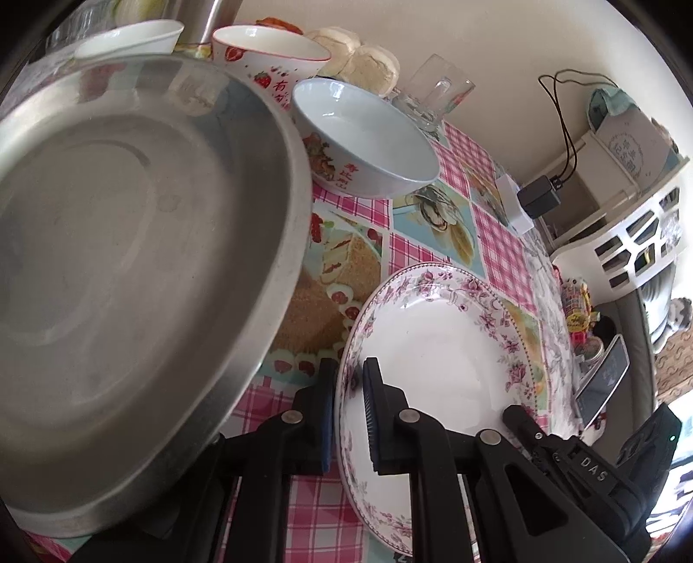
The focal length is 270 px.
more distant: the flowered plate at column 446, row 347 or the checked worktop at column 494, row 243: checked worktop
the pale blue bowl at column 368, row 139 depth value (meters): 0.19
estimated depth of the big steel pan at column 130, row 243 (meters): 0.08
depth reading for pixel column 134, row 189 (meters): 0.09
